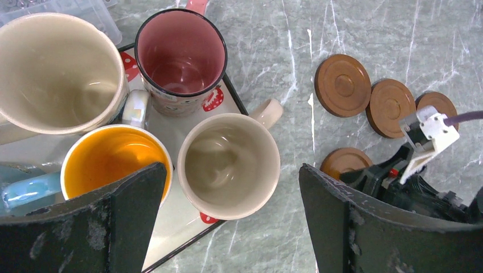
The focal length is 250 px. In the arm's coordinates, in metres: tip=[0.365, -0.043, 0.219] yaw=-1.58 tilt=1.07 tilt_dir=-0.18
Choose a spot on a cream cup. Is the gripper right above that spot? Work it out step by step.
Cream cup: pixel (228, 165)
Going straight down, the gripper lands at: (193, 171)
Offset right in the picture: about 0.047 m
Offset up in the picture: about 0.009 m
Picture right, in the arm's axes = (cos(yaw), sin(yaw)) = (cos(-1.58), sin(-1.58)) = (-0.009, -1.000)
Picture up, in the arm's axes = (-sin(yaw), cos(yaw)) = (1.000, -0.009)
Move = offset right * picture right + offset up * picture up = 0.047 * (-0.009, -1.000) + 0.009 * (1.000, -0.009) = (0.009, -0.047) m
Target = tip + move = (0.365, -0.043) + (0.009, -0.047) = (0.374, -0.090) m
Length of the move = sqrt(0.009^2 + (-0.047)^2) = 0.048 m
Lined up (within 0.02 m)? 0.048 >= 0.02, so no
